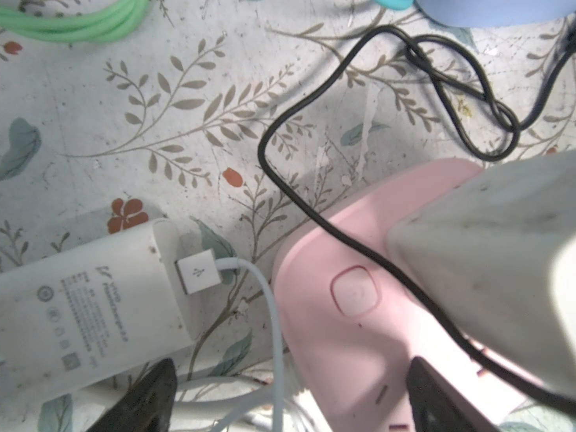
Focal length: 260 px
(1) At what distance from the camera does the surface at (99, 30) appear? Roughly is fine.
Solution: around 4 inches
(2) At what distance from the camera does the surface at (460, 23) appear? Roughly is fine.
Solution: around 5 inches
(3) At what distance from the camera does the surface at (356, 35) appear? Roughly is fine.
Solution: around 5 inches
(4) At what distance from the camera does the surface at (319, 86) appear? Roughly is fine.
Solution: around 5 inches
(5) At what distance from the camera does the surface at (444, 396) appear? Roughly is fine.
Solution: around 3 inches
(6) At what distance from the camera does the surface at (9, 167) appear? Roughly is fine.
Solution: around 4 inches
